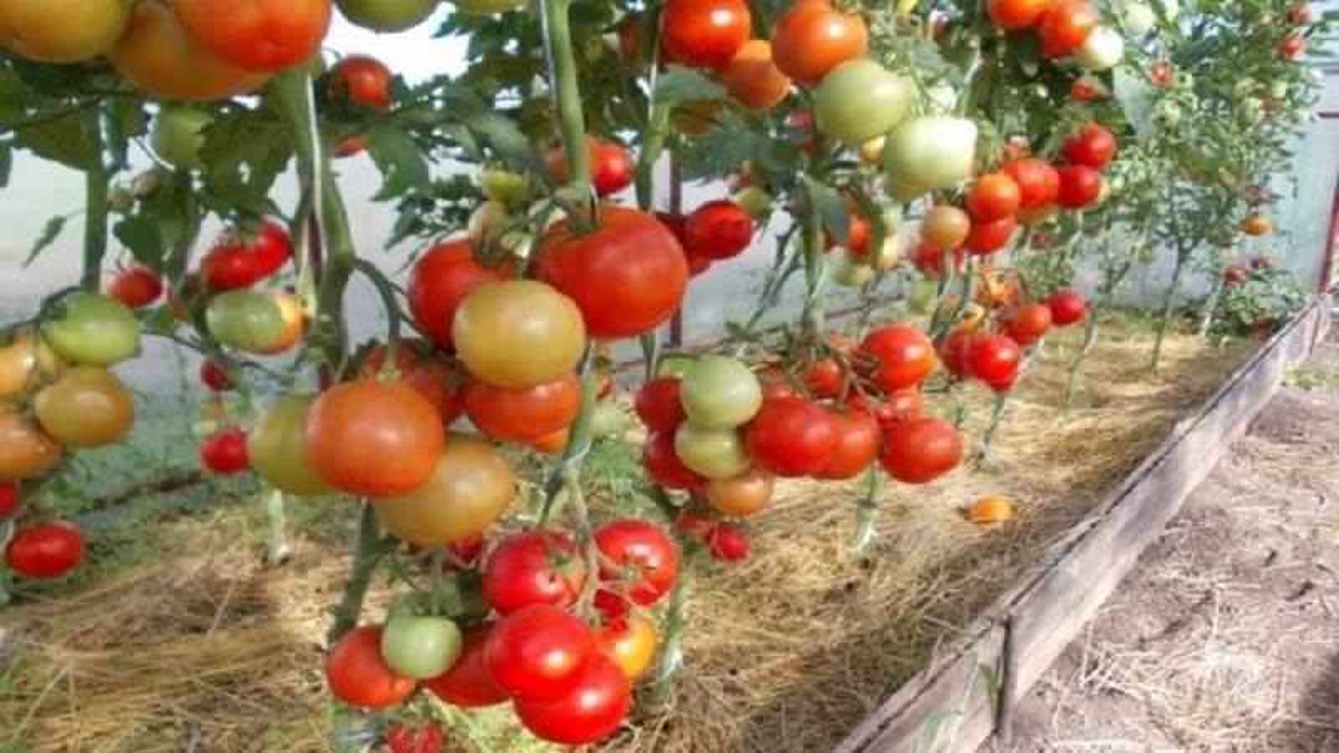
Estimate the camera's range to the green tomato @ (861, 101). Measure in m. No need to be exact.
~0.92 m
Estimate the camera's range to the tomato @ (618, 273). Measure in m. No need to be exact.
~0.64 m
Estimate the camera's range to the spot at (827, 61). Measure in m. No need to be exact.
~0.91 m
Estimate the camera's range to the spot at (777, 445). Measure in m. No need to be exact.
~0.93 m
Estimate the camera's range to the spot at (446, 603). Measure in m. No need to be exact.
~0.75 m
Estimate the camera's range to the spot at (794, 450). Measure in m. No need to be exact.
~0.92 m
